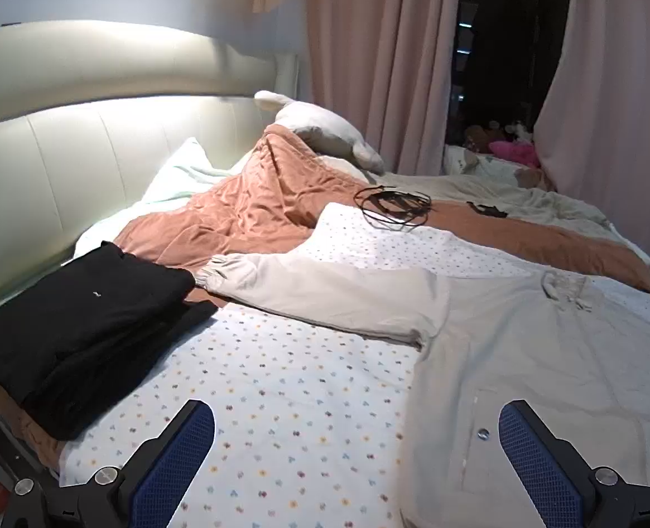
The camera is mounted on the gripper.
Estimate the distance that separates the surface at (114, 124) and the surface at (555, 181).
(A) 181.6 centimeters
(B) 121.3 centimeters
A
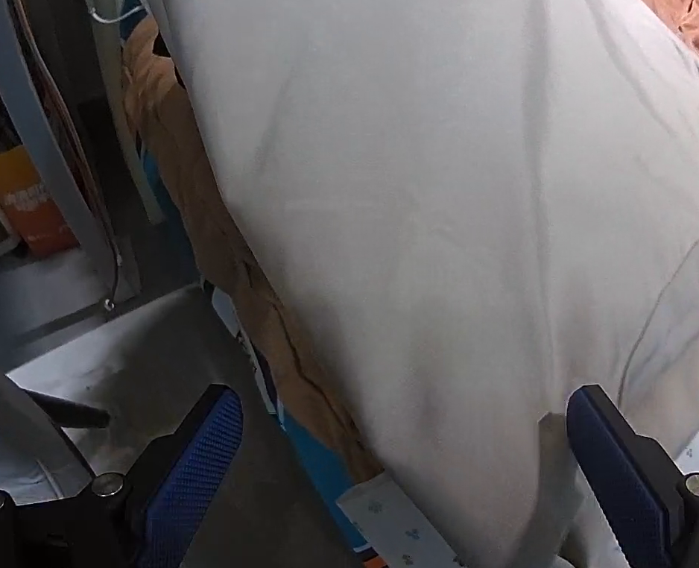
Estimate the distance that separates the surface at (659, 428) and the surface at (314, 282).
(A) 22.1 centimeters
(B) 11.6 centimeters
B
